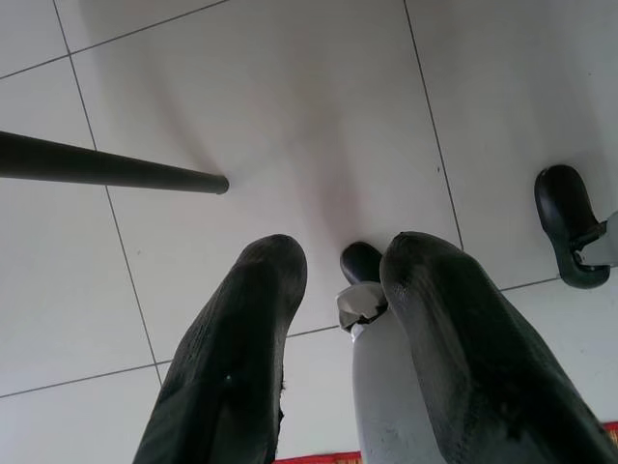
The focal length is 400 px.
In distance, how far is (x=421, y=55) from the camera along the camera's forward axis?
0.640 meters

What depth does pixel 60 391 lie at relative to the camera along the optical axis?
78.2 cm

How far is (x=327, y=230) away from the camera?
2.204 ft

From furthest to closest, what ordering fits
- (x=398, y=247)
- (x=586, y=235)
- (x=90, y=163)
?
(x=586, y=235) > (x=90, y=163) > (x=398, y=247)

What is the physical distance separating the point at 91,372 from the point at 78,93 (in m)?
0.526

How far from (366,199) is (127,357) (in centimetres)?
52.6

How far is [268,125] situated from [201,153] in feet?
0.425

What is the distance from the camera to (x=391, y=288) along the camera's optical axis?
0.093m

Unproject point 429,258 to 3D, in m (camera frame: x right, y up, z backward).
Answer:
(0.023, -0.005, -0.078)

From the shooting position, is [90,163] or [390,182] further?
[390,182]

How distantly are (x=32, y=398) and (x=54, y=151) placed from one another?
74.9cm

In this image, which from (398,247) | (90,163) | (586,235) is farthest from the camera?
(586,235)

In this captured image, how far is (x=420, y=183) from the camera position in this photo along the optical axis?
25.51 inches

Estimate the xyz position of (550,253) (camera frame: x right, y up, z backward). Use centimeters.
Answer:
(38.2, -3.6, -63.0)

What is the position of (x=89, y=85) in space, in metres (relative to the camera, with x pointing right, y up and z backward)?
(-0.411, 0.269, -0.725)

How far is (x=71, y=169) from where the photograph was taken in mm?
290

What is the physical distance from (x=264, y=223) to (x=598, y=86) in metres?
0.571

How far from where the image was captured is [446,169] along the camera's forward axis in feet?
2.107

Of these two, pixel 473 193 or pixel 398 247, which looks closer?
pixel 398 247

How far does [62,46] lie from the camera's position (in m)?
0.723

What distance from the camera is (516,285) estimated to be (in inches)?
25.16

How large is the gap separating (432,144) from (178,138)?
0.437 meters

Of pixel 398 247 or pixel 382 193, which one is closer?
pixel 398 247
